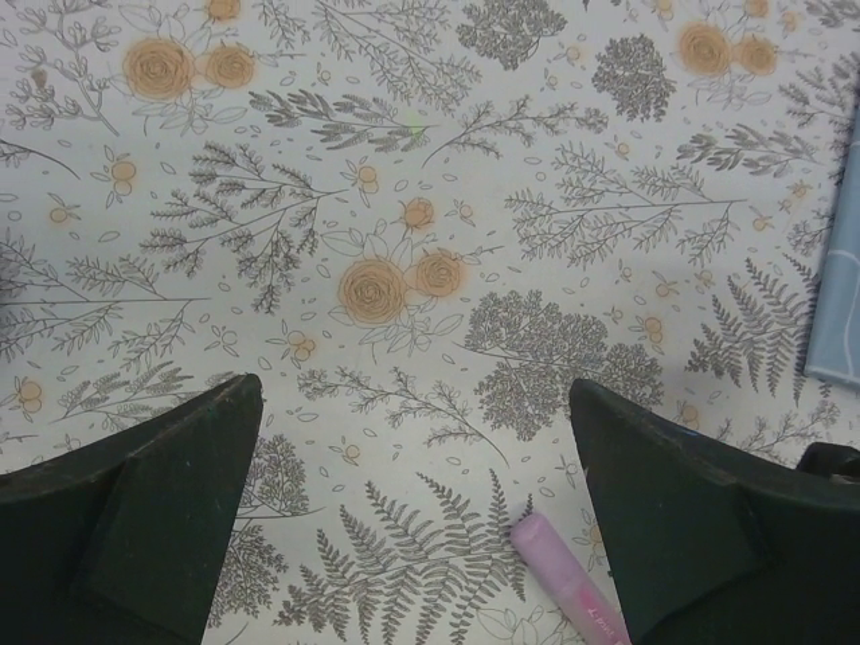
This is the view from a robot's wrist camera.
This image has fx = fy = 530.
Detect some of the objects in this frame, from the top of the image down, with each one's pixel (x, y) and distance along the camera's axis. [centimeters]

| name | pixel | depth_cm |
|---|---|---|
| blue box | [833, 355] | 33.9 |
| pink marker | [555, 567] | 29.0 |

